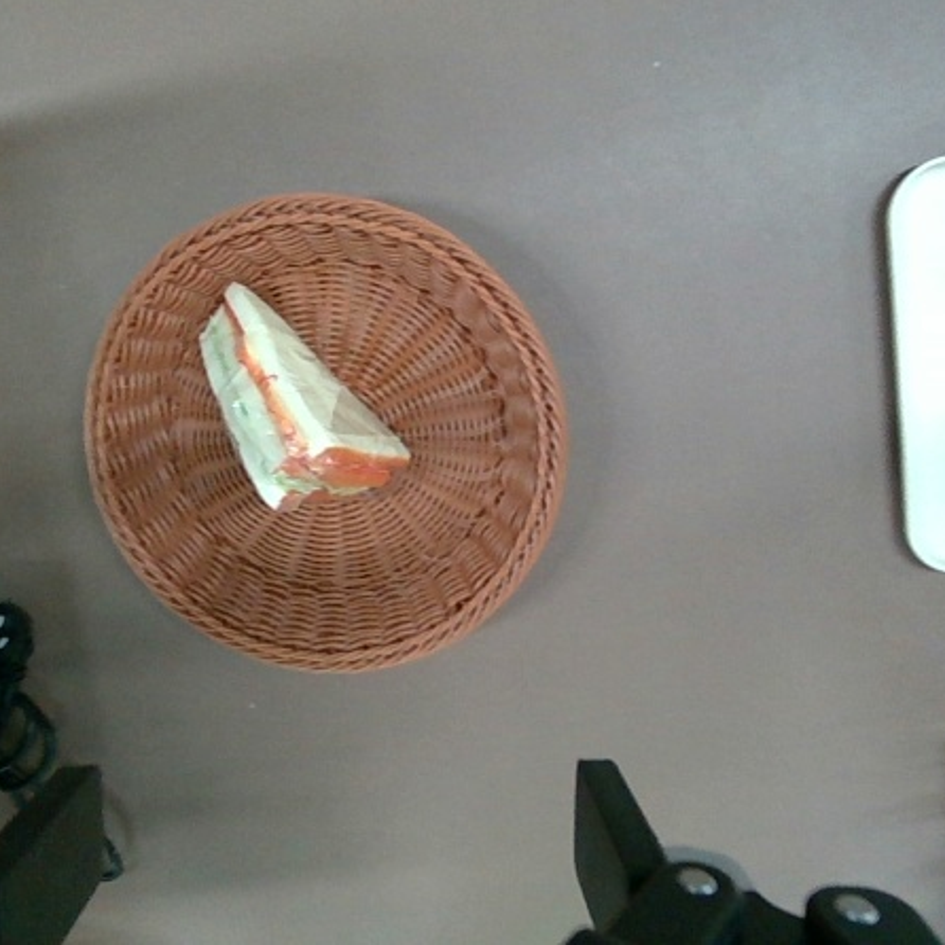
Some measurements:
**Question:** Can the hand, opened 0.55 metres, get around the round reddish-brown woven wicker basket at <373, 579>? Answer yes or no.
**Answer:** yes

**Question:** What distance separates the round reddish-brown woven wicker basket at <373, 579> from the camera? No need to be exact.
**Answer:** 22 inches or so.

